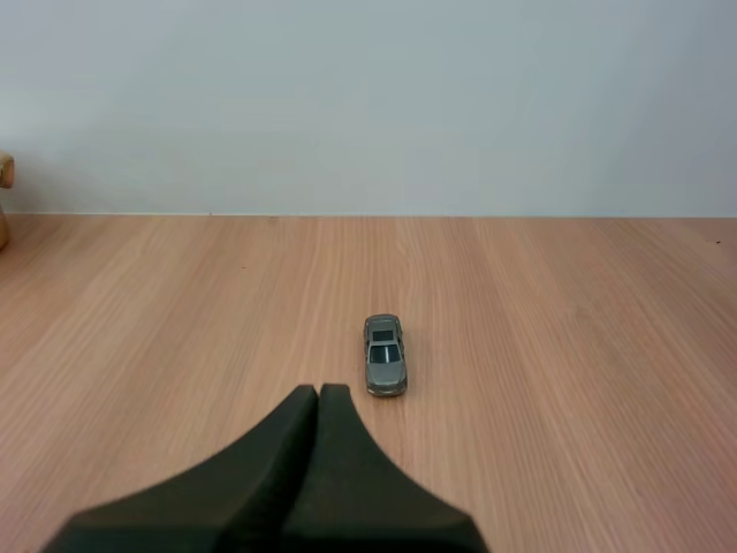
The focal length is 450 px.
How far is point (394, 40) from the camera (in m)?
0.388
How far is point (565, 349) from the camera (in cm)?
31.5
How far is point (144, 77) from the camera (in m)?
0.409
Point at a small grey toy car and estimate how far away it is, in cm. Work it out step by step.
Pixel: (382, 342)
Opposite edges: (365, 356), (403, 354)
Size in pixels = sqrt((403 - 365)^2 + (356 - 354)^2) = 38 px
Real size ≈ 2.5 cm
Distance from the camera = focal length * real size / size in pixels = 450 * 2.5 / 38 = 29.6 cm
